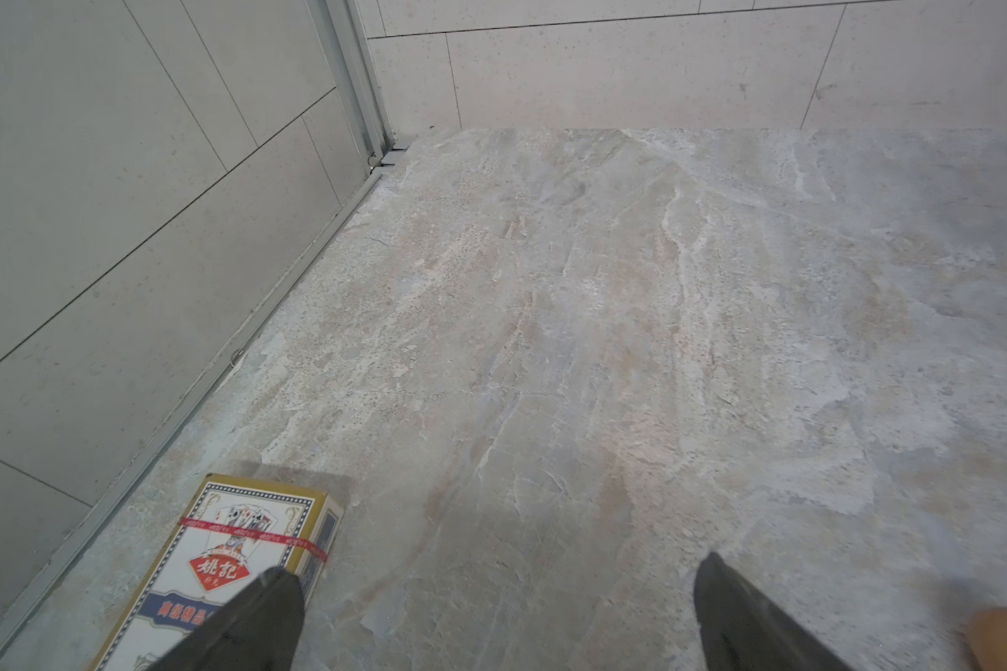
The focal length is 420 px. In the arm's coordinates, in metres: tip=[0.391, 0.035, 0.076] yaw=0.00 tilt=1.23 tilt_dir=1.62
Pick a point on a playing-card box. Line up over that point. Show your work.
Playing-card box: pixel (226, 573)
Where the gripper would land: (524, 643)
Error right in the picture ~ -0.107 m
Error up in the picture ~ 0.019 m
Picture right, in the arm's axes = (cos(yaw), sin(yaw)) = (cos(0.00), sin(0.00)) = (1.000, 0.000)
Picture up, in the arm's axes = (-sin(yaw), cos(yaw)) = (0.000, 1.000)
Move = error right * picture right + error up * picture up = -0.107 * (1.000, 0.000) + 0.019 * (0.000, 1.000) = (-0.107, 0.019) m
New position = tip + move = (0.391, 0.035) + (-0.107, 0.019) = (0.284, 0.054) m
Length of the move = sqrt((-0.107)**2 + 0.019**2) = 0.109 m
Already lined up (within 0.02 m)? 0.109 >= 0.02, so no
